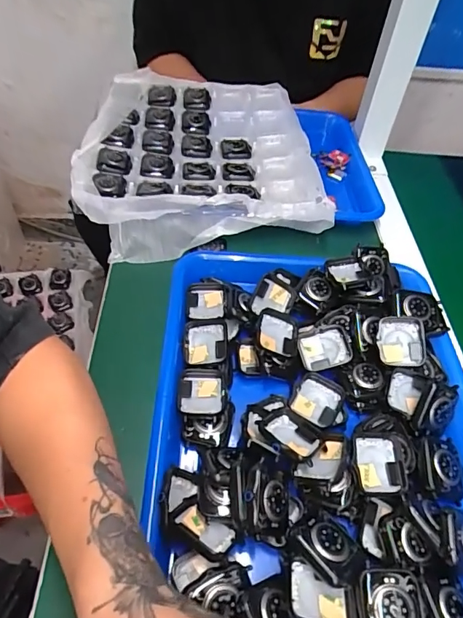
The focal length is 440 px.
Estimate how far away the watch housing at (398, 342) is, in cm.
36.9
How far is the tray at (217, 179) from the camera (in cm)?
56.2
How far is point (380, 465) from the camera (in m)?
0.305
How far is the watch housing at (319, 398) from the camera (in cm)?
35.2
